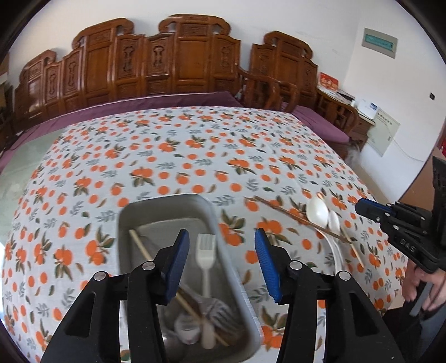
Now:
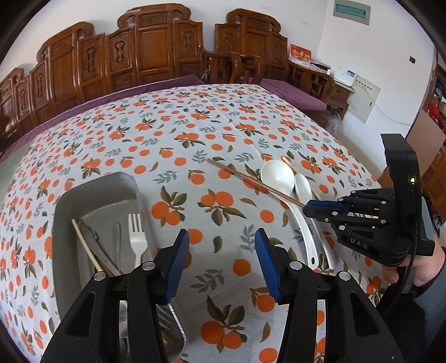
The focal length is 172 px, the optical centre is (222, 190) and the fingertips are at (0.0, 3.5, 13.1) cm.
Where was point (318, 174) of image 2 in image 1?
[344, 211]
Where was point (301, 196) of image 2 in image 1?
[332, 229]
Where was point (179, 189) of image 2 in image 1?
[238, 214]
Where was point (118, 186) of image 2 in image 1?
[187, 205]
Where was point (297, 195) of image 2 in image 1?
[329, 228]
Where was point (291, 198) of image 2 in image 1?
[326, 231]
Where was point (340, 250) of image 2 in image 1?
[356, 274]
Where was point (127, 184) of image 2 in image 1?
[197, 205]
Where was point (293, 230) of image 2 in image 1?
[324, 257]
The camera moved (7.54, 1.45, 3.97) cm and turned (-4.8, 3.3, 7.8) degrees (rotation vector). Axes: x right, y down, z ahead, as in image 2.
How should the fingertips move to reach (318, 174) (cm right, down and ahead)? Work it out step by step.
In image 1: (344, 211)
Lens distortion: too large to triangulate
Depth ≈ 30.0 cm
Right of the camera ≈ 18.9 cm
Down from the camera ≈ -3.0 cm
From the fingertips = (right, down, depth) - fingertips = (18.9, -3.0, 30.0) - (0.0, 3.5, 13.1) = (18.9, -6.5, 16.9) cm
Between the fingers? no
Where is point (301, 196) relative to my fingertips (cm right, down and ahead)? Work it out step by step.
In image 1: (332, 229)
Lens distortion: too large to triangulate
Depth ≈ 24.4 cm
Right of the camera ≈ 12.0 cm
Down from the camera ≈ 1.0 cm
From the fingertips = (right, down, depth) - fingertips = (12.0, 1.0, 24.4) - (0.0, 3.5, 13.1) = (12.0, -2.5, 11.3) cm
Between the fingers? no
